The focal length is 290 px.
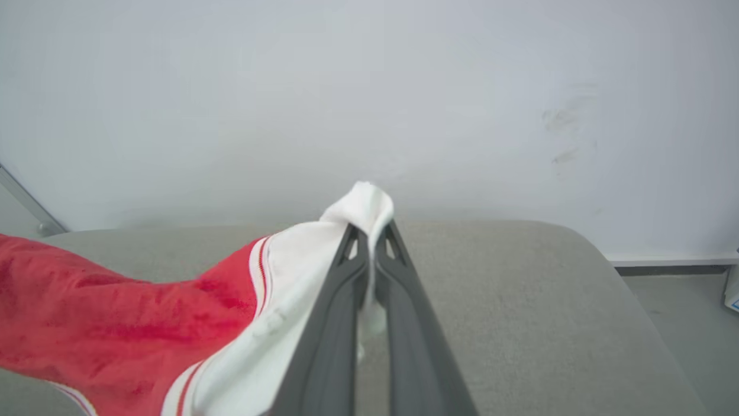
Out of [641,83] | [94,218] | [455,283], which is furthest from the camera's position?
[94,218]

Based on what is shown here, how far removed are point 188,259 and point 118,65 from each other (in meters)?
0.418

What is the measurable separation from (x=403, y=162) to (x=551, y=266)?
0.323 meters

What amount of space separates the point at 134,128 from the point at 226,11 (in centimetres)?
35.8

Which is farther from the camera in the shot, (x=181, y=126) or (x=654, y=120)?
(x=181, y=126)

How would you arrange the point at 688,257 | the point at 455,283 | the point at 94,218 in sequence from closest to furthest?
the point at 455,283, the point at 688,257, the point at 94,218

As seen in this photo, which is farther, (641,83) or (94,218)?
(94,218)

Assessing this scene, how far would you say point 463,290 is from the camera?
14.75 inches

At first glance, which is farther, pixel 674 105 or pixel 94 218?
pixel 94 218

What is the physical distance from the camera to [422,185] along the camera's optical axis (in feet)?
2.069

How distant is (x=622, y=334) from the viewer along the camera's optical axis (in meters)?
0.322

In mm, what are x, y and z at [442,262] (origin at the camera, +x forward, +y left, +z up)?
(417, -106, -78)

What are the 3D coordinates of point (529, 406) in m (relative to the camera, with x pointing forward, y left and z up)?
(0.268, -0.151, -0.188)

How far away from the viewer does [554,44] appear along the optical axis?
44.6cm

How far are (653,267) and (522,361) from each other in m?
0.690

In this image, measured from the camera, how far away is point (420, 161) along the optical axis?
0.596 meters

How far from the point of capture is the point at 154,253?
0.495 meters

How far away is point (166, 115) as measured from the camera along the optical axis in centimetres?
59.5

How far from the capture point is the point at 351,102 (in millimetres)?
538

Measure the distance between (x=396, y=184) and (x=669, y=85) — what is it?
502mm

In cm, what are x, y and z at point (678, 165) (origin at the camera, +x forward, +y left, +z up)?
(53.4, -60.1, 8.2)

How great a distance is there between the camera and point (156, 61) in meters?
0.528

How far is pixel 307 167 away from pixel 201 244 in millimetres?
256
